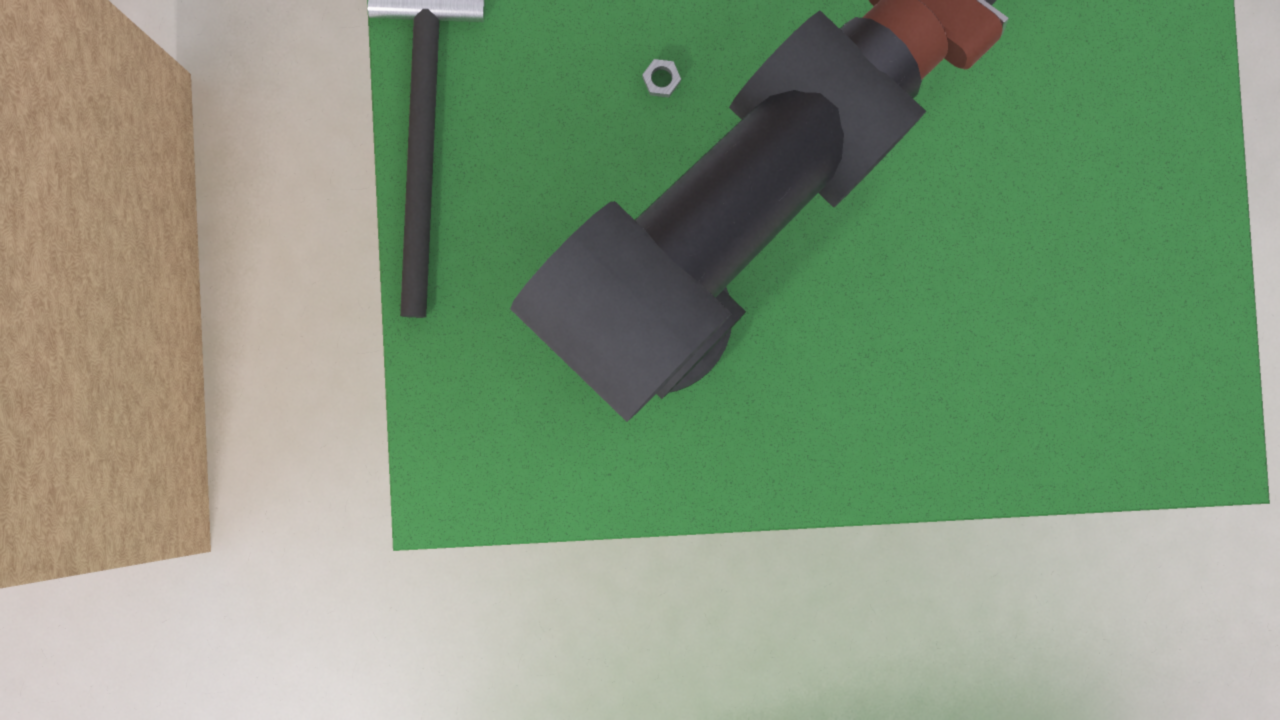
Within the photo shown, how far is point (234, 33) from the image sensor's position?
2745 mm

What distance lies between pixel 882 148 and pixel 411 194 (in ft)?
1.715

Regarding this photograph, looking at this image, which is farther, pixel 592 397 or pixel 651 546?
pixel 651 546

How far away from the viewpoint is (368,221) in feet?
8.959

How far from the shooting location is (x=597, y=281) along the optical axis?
57.22 inches

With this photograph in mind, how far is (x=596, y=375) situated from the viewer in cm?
147.6

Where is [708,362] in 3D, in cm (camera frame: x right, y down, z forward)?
(6.5, 0.2, 193.9)

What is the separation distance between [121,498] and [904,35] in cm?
105.6

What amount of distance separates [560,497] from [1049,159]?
1.877 ft

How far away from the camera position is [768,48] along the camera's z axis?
6.532 ft

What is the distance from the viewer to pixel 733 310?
183.8cm

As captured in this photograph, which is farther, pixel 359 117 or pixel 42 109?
pixel 359 117

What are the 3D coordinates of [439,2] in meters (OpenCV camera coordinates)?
(-0.192, -0.342, 1.967)

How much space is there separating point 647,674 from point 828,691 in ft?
0.781

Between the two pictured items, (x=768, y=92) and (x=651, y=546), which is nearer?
(x=768, y=92)

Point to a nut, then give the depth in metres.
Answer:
[661,66], 1.975 metres

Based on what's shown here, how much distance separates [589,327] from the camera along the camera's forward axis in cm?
145.8

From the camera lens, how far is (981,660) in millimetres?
2698
